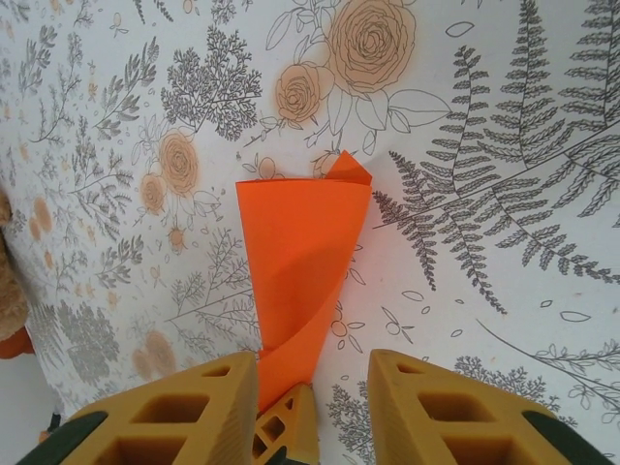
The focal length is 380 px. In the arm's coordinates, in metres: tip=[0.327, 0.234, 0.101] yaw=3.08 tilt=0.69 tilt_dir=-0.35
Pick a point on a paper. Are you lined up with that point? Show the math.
Paper: pixel (302, 223)
Going straight down, the gripper lands at: (440, 268)
Error right in the picture ≈ -0.066 m
Error up in the picture ≈ 0.011 m
Picture right, in the arm's axes = (cos(yaw), sin(yaw)) = (cos(3.08), sin(3.08)) = (-0.998, 0.062)
Picture up, in the arm's axes = (-sin(yaw), cos(yaw)) = (-0.062, -0.998)
Move = error right · picture right + error up · picture up = -0.066 · (-0.998, 0.062) + 0.011 · (-0.062, -0.998) = (0.065, -0.015) m
New position = tip + move = (0.327, 0.234) + (0.065, -0.015) = (0.392, 0.219) m
Distance to move = √(0.065² + (-0.015)²) = 0.067 m
Lined up (within 0.02 m)? 0.067 ≥ 0.02, so no
